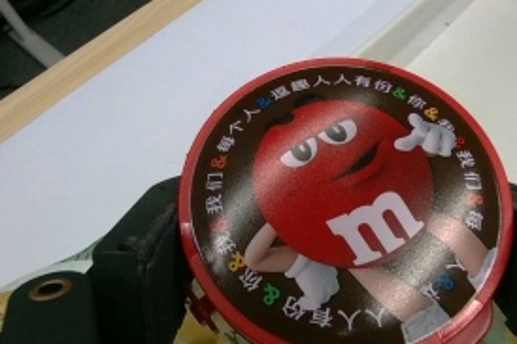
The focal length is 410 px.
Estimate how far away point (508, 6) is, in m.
0.350
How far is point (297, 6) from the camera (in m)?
0.382
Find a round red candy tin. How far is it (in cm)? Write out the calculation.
Location: (346, 201)
Edge pixels: (180, 215), (510, 215)
Span in the image = 510 - 180 = 330 px
Physical span ≈ 5.6 cm
Distance = focal length * physical span / span in the image = 410 * 5.6 / 330 = 7.0 cm
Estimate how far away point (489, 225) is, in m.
0.068
